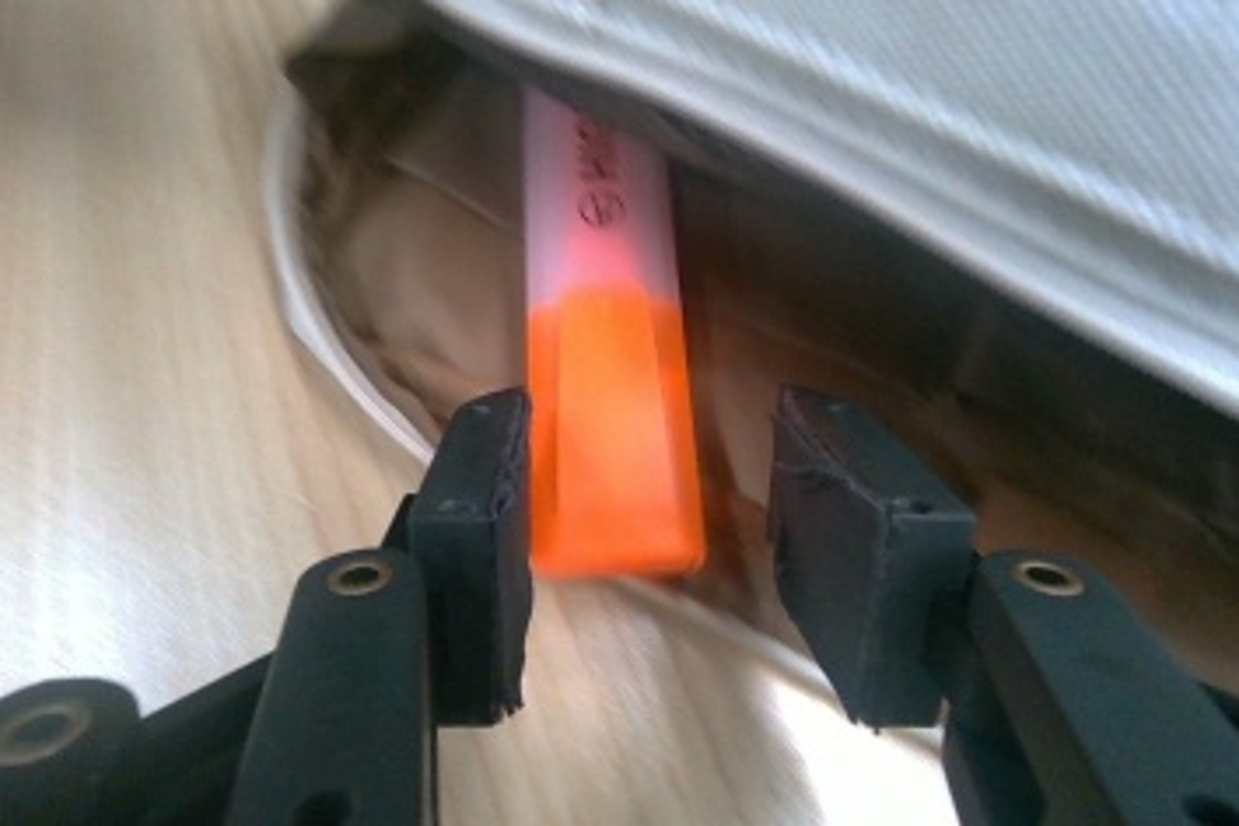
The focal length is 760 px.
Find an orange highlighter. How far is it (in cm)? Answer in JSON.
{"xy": [617, 484], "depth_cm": 9.4}
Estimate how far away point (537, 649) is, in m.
0.12
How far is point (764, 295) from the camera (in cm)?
14.1
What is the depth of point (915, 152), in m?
0.07
